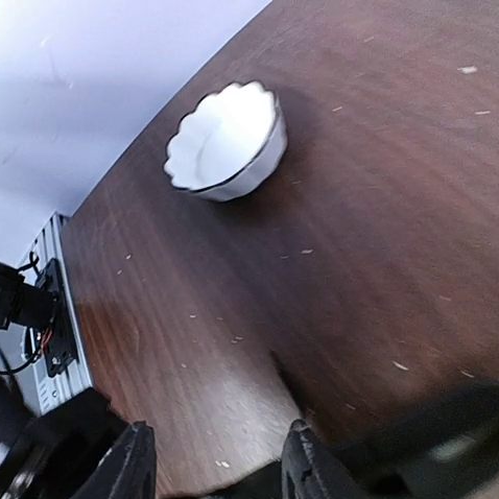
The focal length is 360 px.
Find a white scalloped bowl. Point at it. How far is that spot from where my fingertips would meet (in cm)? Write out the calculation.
Where the fingertips would meet: pixel (217, 437), depth ≈ 9.2 cm
White scalloped bowl: pixel (229, 145), depth ≈ 38.7 cm
Forward = object depth - fingertip depth = 38.7 - 9.2 = 29.5 cm
Right of the fingertips ≈ 1.8 cm
Down from the fingertips ≈ -17.0 cm
Straight-line distance = √(forward² + right² + down²) = √(29.5² + 1.8² + (-17.0)²) = 34.1 cm
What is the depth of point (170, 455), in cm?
29.3
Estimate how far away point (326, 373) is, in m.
0.24
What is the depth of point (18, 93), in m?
0.47
